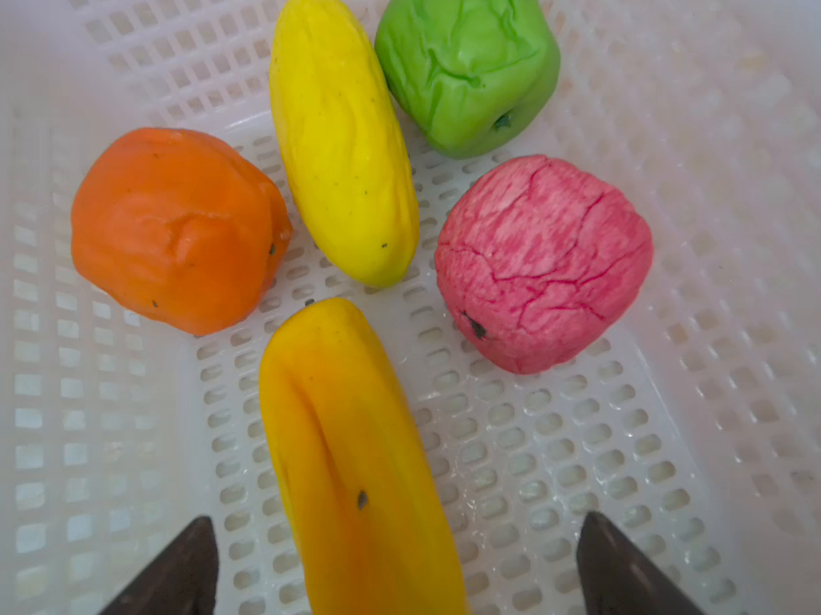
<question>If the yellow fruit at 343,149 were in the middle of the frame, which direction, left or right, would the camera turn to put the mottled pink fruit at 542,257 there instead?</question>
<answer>Right</answer>
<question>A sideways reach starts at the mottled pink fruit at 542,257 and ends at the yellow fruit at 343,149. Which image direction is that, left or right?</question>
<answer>Left</answer>
